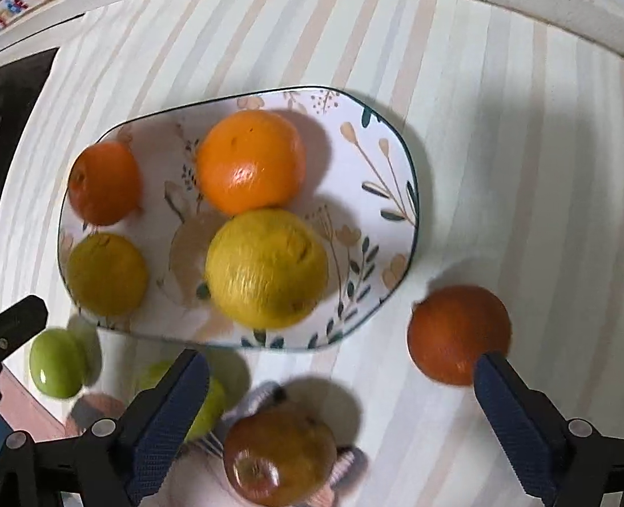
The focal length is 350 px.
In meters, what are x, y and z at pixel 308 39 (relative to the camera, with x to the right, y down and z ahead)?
(-0.006, -0.165, 0.237)

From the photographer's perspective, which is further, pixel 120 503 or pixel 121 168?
pixel 121 168

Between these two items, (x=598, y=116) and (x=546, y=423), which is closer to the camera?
(x=546, y=423)

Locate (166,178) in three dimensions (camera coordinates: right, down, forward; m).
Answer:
(-0.107, -0.054, 0.241)

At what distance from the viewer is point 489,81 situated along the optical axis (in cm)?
20.3

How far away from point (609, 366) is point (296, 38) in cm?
33.1

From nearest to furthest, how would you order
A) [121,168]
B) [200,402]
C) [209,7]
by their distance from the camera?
1. [200,402]
2. [121,168]
3. [209,7]

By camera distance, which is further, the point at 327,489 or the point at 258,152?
the point at 327,489

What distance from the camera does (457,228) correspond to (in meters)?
0.200

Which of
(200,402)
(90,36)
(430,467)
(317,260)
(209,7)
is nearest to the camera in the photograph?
(200,402)

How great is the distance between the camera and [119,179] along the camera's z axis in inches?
8.32

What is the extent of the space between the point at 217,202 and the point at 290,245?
0.189 ft

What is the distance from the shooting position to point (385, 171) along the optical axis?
0.194 meters

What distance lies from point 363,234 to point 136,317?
162 mm

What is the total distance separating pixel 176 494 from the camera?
0.730ft

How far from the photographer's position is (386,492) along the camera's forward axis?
7.46 inches

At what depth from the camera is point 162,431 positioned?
0.077 metres

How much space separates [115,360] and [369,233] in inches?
8.72

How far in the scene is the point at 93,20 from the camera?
317mm

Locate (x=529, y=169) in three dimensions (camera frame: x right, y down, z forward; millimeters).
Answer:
(139, -55, 192)

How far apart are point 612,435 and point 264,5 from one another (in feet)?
1.447

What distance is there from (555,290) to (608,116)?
144 millimetres

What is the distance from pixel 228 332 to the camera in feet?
0.658
